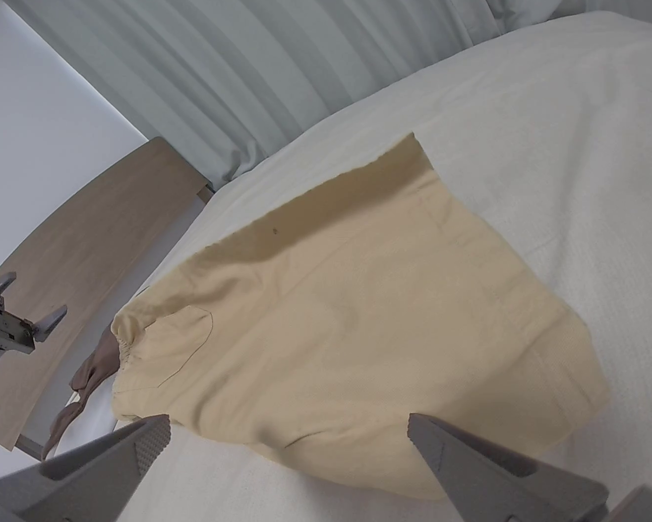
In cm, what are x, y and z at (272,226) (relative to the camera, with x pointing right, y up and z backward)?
(-4.6, 3.1, -22.2)

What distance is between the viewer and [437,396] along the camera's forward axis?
0.097 meters

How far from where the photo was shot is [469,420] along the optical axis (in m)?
0.084

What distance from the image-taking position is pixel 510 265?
0.423 feet

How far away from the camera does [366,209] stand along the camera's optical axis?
8.73 inches

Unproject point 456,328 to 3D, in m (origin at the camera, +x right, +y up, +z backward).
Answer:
(0.064, -0.031, -0.118)

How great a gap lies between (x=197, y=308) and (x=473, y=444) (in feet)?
0.937

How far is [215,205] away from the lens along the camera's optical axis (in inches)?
39.52

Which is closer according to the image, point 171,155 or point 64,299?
point 64,299

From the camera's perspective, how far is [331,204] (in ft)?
0.710

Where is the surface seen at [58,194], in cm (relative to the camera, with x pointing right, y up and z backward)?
(-110.3, 32.2, -72.4)

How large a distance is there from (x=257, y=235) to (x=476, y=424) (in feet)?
0.680

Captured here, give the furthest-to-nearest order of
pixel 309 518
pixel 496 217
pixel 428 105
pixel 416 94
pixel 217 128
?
pixel 217 128 > pixel 416 94 > pixel 428 105 > pixel 496 217 > pixel 309 518

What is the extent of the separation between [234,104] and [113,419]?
122.8cm

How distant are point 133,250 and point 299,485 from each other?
114.0 cm

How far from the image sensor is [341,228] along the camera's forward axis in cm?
22.7

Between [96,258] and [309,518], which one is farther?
[96,258]

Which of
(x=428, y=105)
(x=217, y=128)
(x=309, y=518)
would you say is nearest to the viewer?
(x=309, y=518)

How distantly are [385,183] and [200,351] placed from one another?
0.746 feet

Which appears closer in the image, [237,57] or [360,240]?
[360,240]

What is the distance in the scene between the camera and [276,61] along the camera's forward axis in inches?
35.16

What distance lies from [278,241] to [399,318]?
0.135m

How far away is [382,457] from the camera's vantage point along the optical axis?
9.4 cm
